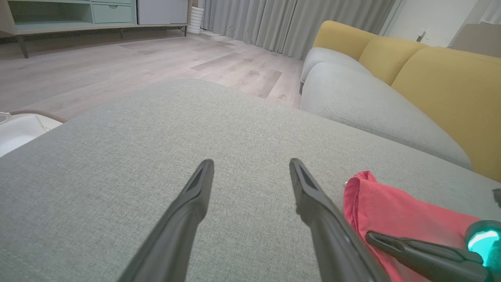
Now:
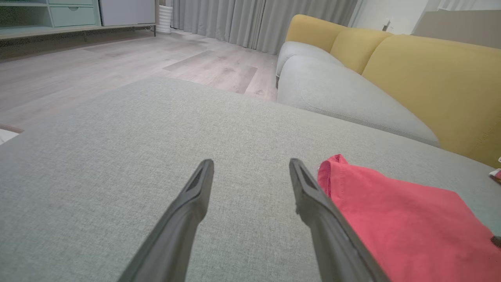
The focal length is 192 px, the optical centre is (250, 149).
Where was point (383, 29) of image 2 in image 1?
[418, 39]
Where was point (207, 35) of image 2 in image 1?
[235, 37]
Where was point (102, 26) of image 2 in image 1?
[138, 24]
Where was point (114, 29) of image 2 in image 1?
[148, 28]
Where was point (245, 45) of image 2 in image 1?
[271, 49]
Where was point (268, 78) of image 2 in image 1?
[292, 82]
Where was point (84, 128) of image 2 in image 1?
[122, 124]
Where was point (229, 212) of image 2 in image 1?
[254, 219]
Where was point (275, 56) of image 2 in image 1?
[301, 61]
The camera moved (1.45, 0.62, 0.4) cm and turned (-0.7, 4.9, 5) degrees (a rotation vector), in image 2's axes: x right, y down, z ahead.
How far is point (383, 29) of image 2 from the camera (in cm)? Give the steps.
In image 1: (418, 39)
Lens distortion: too large to triangulate
Depth by eye: about 191.4 cm
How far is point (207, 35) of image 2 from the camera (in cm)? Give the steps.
In image 1: (235, 37)
Lens distortion: small
With the camera's turn undone = (235, 37) rotated by (0.7, -4.9, -5) degrees = (208, 35)
Shift in x = 208 - 207 = 1 px, too small to triangulate
Depth by eye: about 345.8 cm
